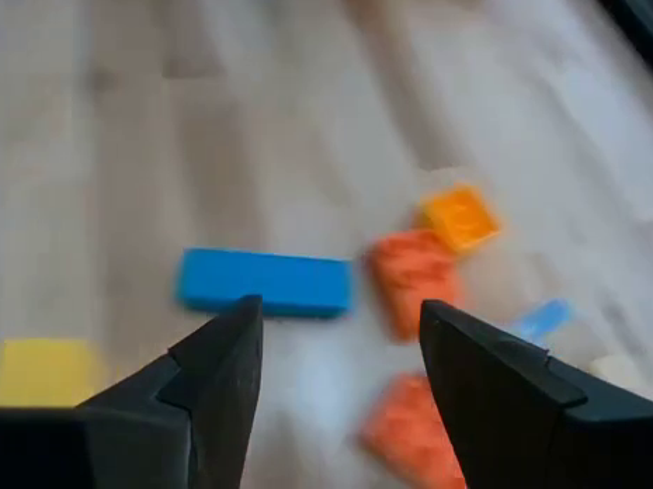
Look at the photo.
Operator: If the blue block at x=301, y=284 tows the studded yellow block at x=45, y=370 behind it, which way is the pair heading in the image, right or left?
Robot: right
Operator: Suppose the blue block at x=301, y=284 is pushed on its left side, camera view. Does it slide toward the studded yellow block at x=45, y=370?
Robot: no
